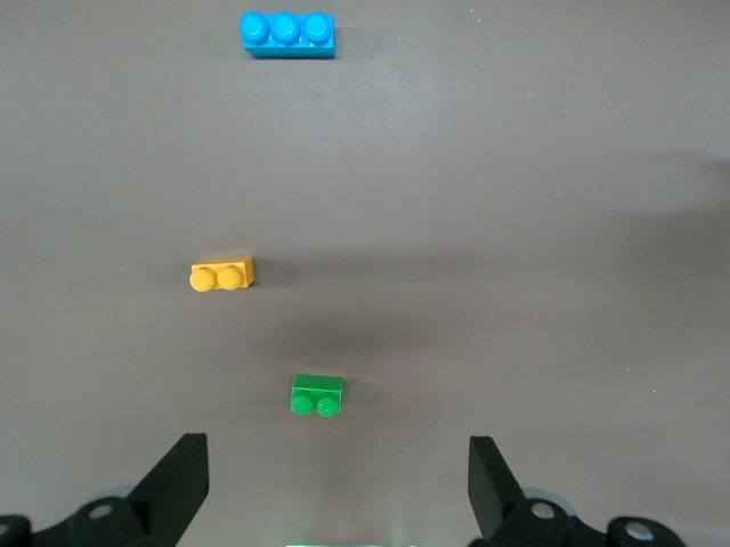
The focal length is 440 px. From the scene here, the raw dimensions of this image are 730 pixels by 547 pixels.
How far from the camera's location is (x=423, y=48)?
1.607ft

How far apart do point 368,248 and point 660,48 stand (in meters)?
0.402

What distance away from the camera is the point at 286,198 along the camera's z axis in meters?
0.530

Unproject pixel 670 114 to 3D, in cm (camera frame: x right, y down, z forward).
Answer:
(35.4, -19.3, 51.4)

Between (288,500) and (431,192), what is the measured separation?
19.04 inches

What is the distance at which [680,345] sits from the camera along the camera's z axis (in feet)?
1.941

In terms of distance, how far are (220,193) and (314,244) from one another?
4.98 inches

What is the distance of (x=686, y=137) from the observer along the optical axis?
522 millimetres

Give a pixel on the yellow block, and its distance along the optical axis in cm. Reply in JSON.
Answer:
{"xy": [224, 275], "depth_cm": 49.9}

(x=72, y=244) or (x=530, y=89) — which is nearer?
(x=530, y=89)

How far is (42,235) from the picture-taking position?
53.4cm

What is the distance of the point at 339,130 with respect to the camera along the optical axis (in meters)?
0.511

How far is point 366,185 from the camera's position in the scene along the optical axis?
52.8cm

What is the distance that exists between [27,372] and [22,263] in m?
0.149

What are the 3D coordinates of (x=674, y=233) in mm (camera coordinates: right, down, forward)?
(385, -57, 551)

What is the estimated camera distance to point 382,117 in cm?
50.9

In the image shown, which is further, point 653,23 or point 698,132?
point 698,132
